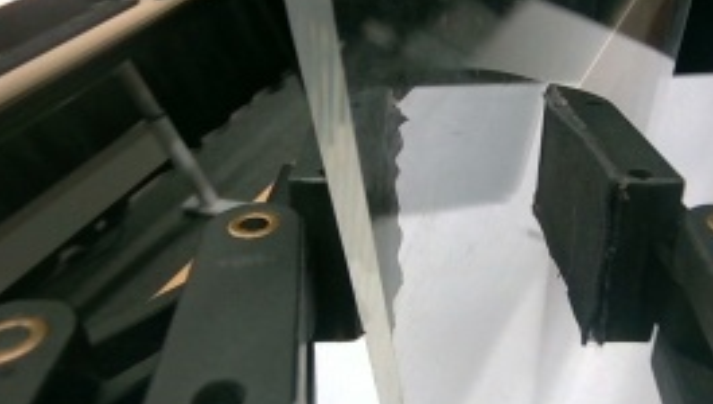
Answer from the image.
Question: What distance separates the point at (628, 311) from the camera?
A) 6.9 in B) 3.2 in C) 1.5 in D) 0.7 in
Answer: B

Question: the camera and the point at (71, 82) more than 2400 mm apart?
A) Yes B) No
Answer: B

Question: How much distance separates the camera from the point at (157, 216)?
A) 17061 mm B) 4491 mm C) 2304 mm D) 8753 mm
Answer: C

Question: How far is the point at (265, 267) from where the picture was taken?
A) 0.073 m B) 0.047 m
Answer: A

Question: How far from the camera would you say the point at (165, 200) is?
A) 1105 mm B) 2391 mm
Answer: B

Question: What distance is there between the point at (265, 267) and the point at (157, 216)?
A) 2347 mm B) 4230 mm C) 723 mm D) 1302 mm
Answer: A

